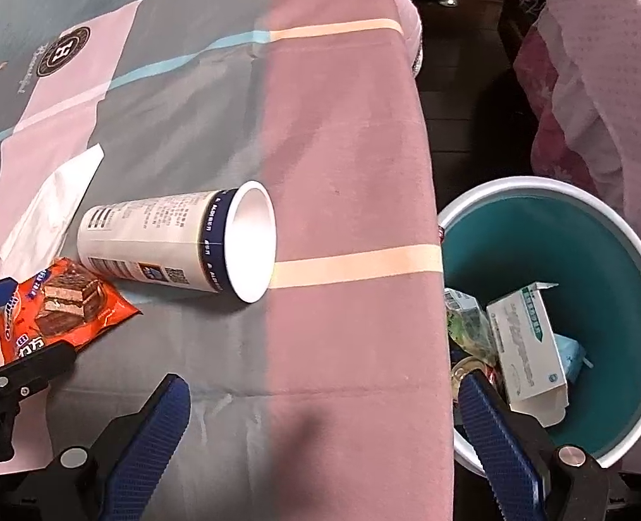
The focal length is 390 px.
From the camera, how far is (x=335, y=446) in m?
0.177

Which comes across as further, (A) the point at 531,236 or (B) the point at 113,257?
(A) the point at 531,236

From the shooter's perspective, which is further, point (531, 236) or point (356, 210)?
point (531, 236)

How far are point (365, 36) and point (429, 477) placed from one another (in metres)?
0.306

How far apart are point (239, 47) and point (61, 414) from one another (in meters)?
0.303

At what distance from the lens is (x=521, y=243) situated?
34.0cm

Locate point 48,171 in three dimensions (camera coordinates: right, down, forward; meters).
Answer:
(-0.232, -0.079, 0.268)

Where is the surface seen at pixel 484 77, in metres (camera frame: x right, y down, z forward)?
(0.444, -0.504, 0.911)

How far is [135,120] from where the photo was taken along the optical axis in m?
0.269

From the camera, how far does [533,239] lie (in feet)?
1.067

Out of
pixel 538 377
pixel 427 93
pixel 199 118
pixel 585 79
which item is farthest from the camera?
pixel 427 93

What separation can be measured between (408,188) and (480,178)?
67.6 centimetres

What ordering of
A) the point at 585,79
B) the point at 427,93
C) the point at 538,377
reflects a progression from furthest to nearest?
the point at 427,93, the point at 585,79, the point at 538,377

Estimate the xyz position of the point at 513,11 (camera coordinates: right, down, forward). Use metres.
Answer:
(0.403, -0.530, 0.624)

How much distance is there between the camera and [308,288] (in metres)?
0.206

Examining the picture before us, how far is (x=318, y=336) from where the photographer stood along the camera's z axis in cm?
19.7

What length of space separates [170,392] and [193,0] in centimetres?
39.2

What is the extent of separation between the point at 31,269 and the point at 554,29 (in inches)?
26.64

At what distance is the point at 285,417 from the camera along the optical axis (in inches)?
7.25

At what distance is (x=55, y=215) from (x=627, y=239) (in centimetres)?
45.2

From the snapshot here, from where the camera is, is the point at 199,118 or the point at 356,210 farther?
the point at 199,118

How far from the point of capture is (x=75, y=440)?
189 millimetres

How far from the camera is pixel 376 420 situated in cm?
18.0
